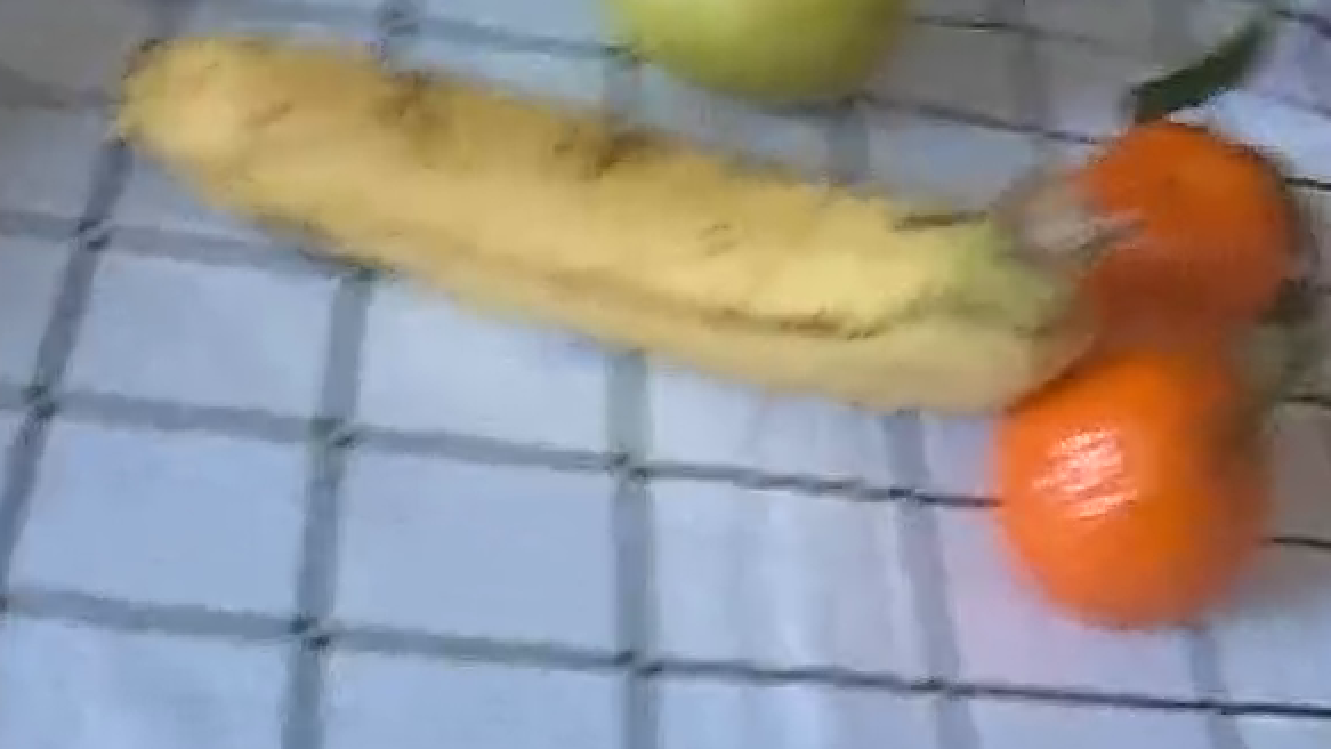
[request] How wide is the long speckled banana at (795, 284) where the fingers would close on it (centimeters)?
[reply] 3.3 cm.
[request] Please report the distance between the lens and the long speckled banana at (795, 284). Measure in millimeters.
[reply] 251 mm.
